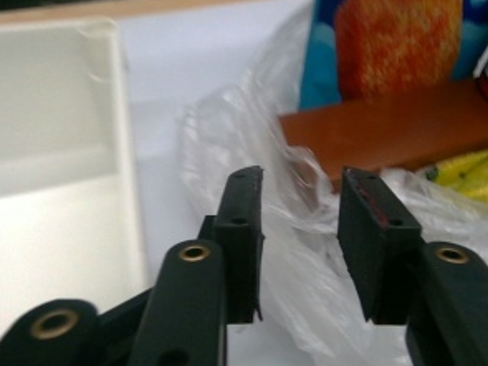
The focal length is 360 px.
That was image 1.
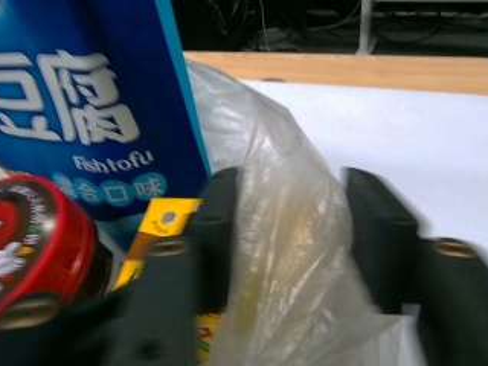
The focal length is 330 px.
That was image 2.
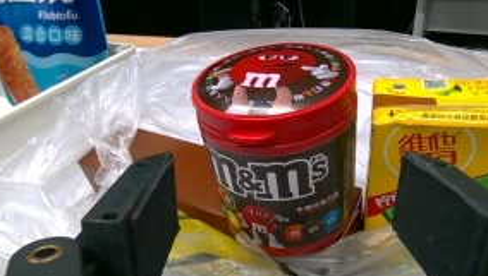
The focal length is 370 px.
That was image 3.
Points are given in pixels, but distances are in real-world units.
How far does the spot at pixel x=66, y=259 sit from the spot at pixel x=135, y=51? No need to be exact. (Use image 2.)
Roughly 3 in.

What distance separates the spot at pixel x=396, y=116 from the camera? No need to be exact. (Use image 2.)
Roughly 11 in.

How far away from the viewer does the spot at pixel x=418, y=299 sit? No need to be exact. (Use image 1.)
Roughly 3 in.

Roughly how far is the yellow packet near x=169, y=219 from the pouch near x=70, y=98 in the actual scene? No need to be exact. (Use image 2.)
Roughly 2 in.

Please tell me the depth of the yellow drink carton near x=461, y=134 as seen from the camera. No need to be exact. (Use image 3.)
Roughly 6 in.

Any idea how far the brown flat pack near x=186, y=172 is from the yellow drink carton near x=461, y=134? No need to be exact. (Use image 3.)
Roughly 6 in.

